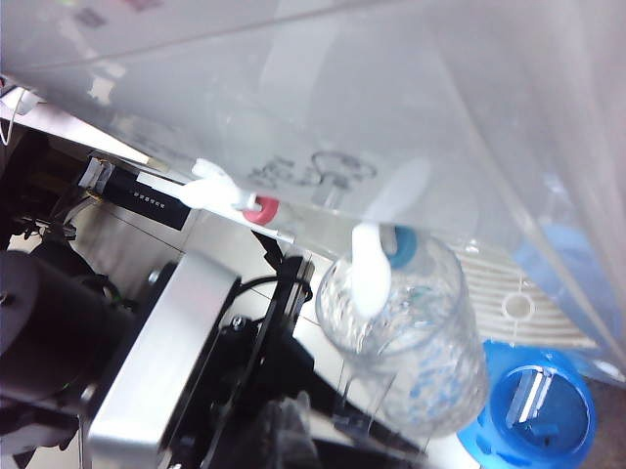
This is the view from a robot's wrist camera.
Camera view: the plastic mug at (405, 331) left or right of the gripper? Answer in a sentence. Relative to the end effector, the plastic mug at (405, 331) falls on the right.
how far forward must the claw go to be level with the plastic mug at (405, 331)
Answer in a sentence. In the pointing direction, the distance still to close between the jaws and the plastic mug at (405, 331) is 4 inches.
